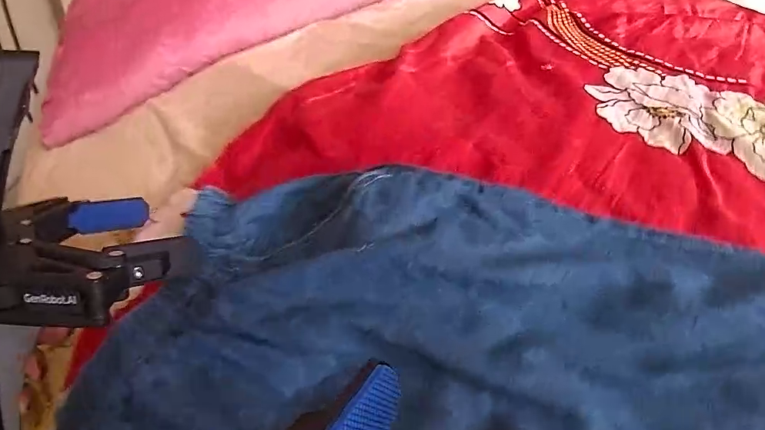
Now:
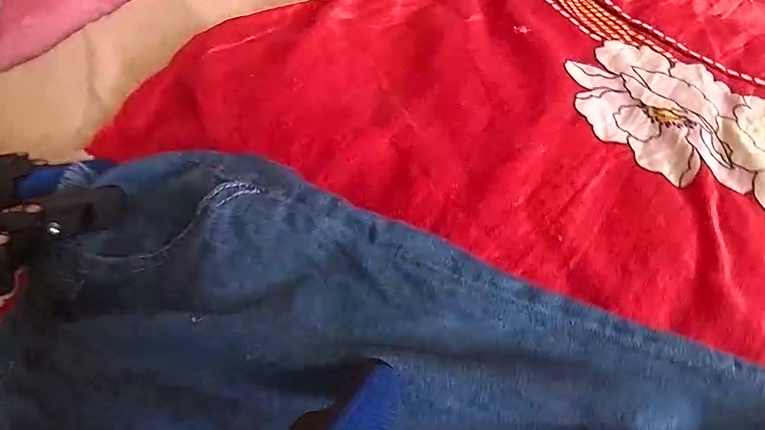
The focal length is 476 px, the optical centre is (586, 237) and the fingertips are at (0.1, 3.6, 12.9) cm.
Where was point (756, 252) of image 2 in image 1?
[739, 188]
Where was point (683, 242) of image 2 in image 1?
[686, 185]
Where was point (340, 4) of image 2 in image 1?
[404, 61]
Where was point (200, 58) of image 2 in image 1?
[300, 106]
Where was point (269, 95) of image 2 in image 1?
[371, 126]
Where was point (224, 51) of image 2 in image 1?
[321, 100]
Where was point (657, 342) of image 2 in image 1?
[677, 239]
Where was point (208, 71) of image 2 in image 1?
[312, 114]
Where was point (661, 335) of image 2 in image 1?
[680, 235]
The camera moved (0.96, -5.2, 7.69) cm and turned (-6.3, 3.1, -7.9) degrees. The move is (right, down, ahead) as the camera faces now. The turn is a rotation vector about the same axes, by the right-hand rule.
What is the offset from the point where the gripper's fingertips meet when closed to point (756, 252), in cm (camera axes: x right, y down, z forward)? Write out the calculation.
Match in image 1: (739, 188)
Lens distortion: small
Corrected for the turn = (739, 188) rotated by (6.3, -3.1, 7.9) degrees = (722, 156)
Shift in y = 156 − 252 = -96 px
Pixels from centre = 156 − 237 = -81 px
Depth = (focal length × move down − pixels from centre × move ahead) ÷ shift = (476 × (-5.2) − (-81) × 7.69) ÷ (-96) = (-2475.2 − (-622.89)) ÷ (-96) = -1852.31 ÷ (-96) = 19.3 cm
Right of the camera ≈ 7.2 cm
Down from the camera ≈ 0.6 cm
Offset = (right, down, depth) − fingertips = (7.2, 0.6, 19.3) − (0.1, 3.6, 12.9) = (7.1, -3.0, 6.4) cm
Is that point where the fingertips would close? no
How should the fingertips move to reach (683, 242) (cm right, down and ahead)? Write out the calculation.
Match in image 1: (686, 185)
Lens distortion: small
Corrected for the turn = (686, 185) rotated by (6.3, -3.1, 7.9) degrees = (671, 145)
Shift in y = 145 − 242 = -97 px
Pixels from centre = 145 − 237 = -92 px
Depth = (focal length × move down − pixels from centre × move ahead) ÷ shift = (476 × (-5.2) − (-92) × 7.69) ÷ (-97) = (-2475.2 − (-707.48)) ÷ (-97) = -1767.72 ÷ (-97) = 18.2 cm
Right of the camera = (x − centre x) × depth ÷ focal length = (683 − 586) × 18.2 ÷ 476 = 3.7 cm
Down from the camera = (y − centre y) × depth ÷ focal length = (242 − 237) × 18.2 ÷ 476 = 0.2 cm
Offset = (right, down, depth) − fingertips = (3.7, 0.2, 18.2) − (0.1, 3.6, 12.9) = (3.6, -3.4, 5.3) cm
Is that point where the fingertips would close? no
